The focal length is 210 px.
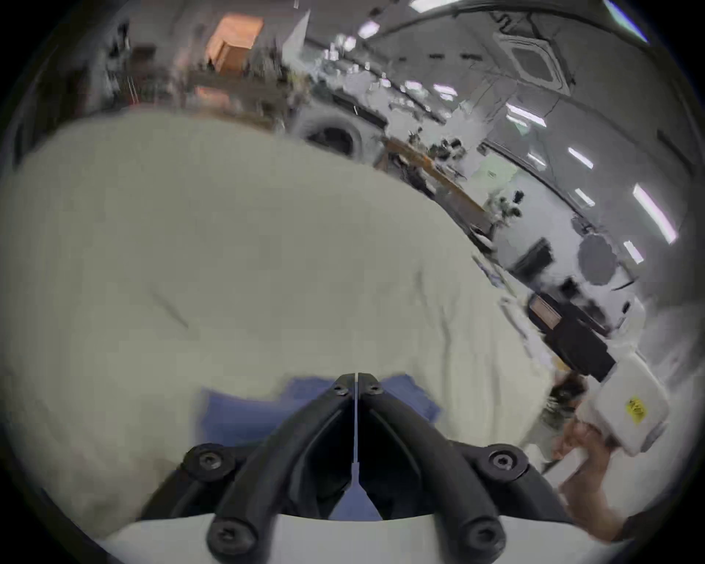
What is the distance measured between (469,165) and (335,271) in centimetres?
748.5

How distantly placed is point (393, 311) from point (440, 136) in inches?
287.33

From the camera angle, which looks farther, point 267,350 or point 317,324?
point 317,324

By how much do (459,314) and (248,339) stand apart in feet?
1.363

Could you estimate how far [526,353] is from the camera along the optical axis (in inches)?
19.16

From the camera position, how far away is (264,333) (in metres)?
0.200

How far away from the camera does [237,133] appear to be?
502 mm

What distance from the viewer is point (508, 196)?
11.011ft

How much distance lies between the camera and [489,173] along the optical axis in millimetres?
4012

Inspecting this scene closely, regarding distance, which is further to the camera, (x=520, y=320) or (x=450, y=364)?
(x=520, y=320)

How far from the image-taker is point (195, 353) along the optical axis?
0.149 meters

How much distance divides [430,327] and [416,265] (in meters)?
0.169

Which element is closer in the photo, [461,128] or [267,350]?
[267,350]

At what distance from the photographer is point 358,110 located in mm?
1040

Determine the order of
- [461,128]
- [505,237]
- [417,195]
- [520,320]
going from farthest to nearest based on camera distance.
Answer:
[461,128], [505,237], [417,195], [520,320]

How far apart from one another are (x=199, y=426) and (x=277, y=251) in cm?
23.2

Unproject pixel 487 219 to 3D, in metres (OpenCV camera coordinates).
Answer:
(2.718, -1.274, 3.537)

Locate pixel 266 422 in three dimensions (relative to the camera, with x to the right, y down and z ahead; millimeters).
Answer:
(-76, 122, 146)

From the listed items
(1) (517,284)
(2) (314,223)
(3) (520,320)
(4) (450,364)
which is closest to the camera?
(4) (450,364)

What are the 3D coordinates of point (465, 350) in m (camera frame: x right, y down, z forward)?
(0.215, 0.130, 0.349)

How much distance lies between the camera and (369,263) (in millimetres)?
376

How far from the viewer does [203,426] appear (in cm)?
11.5

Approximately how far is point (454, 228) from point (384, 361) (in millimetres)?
953
